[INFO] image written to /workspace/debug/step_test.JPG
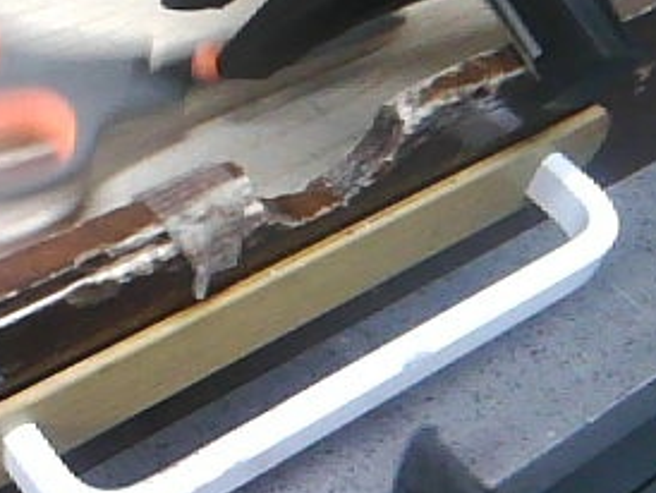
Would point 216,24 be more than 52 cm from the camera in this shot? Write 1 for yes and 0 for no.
0
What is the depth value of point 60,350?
22.3 cm
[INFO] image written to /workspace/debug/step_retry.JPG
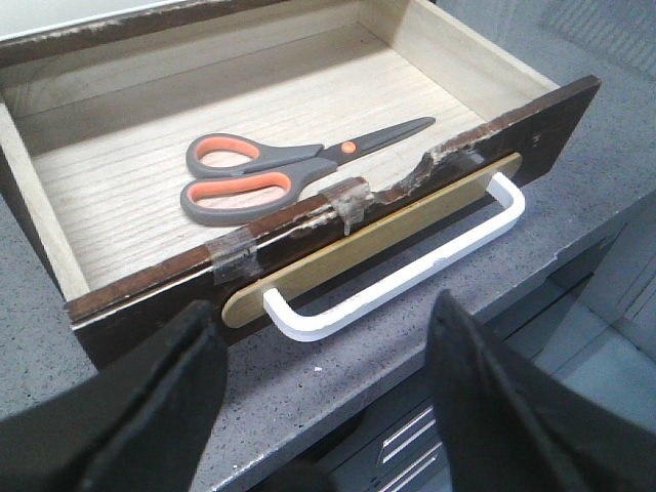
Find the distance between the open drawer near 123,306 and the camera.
18.6 cm
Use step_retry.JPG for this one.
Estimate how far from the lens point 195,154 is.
33.4 cm
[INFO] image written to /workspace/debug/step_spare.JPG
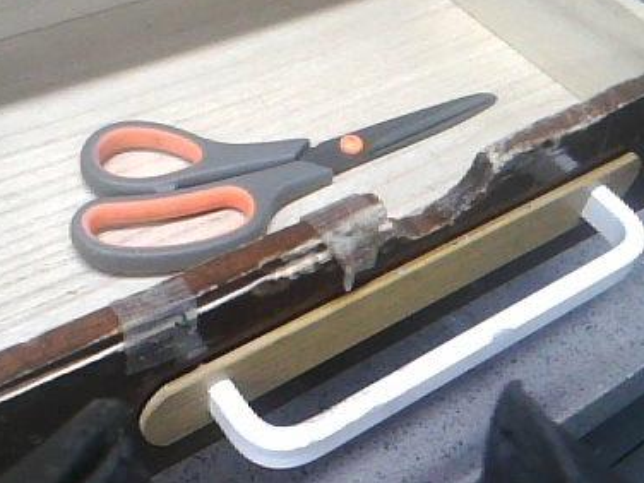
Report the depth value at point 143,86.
38.0 cm
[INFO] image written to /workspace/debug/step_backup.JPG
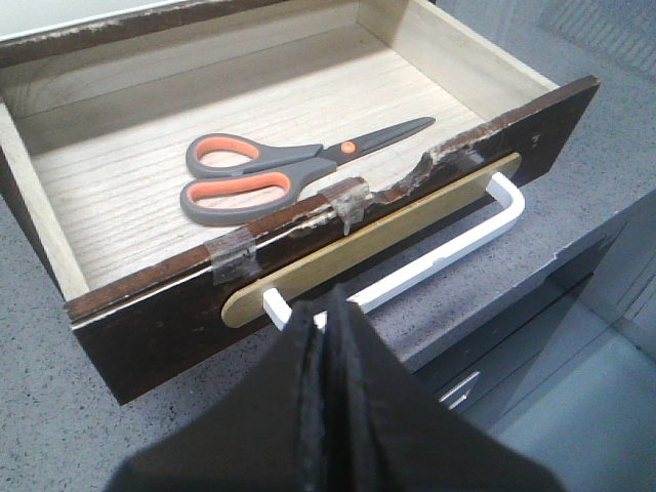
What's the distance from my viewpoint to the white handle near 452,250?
25.9 cm
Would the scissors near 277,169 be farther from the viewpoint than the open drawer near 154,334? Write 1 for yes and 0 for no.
1
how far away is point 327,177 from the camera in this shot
33.7 cm
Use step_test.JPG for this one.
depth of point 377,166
26.1 cm
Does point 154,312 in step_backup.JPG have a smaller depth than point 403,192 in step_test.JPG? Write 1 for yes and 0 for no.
1
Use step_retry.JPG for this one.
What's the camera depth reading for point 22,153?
26.0 cm
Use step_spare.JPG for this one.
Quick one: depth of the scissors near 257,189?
32.7 cm
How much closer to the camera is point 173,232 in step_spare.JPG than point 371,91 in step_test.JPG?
4.9 cm
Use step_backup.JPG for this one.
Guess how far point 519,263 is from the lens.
43.7 cm
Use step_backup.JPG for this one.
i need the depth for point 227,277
21.2 cm
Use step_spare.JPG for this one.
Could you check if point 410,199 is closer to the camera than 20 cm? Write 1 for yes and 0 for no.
0
